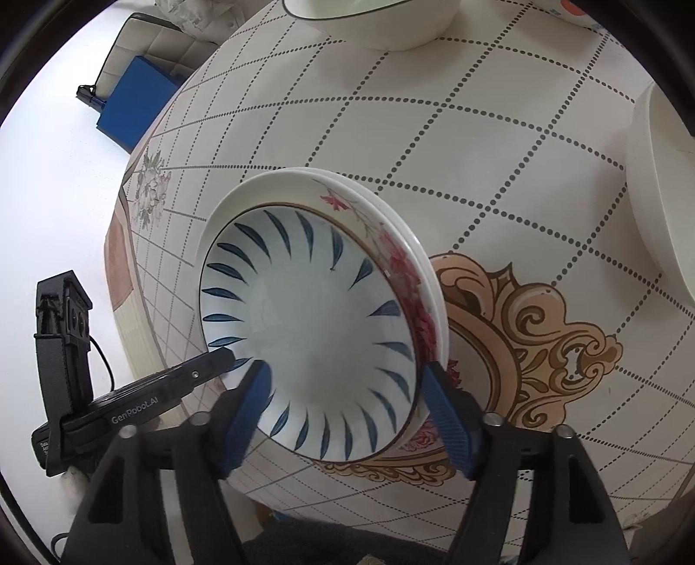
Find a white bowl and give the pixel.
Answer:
(373, 21)

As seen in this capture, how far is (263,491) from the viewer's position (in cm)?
34.3

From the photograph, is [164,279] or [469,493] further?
[164,279]

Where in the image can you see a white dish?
(660, 195)

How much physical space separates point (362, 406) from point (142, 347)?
572mm

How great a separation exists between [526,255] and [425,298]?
0.223ft

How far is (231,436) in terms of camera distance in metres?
0.071

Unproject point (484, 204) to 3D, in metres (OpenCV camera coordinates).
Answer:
(0.075, -0.049, 0.125)

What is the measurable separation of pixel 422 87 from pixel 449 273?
0.382 ft

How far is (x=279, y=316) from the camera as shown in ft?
0.605

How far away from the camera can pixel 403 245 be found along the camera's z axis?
111mm

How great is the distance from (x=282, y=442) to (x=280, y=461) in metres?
0.140

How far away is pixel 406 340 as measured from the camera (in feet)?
0.429

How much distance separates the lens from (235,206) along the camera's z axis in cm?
15.7

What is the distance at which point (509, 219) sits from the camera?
0.120 m

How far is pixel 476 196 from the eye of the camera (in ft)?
0.413

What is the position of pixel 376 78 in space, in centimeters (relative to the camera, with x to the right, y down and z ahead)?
(2.0, -14.1, 13.1)

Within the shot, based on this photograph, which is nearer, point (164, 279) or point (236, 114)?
point (236, 114)

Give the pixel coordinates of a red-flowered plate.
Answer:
(404, 260)
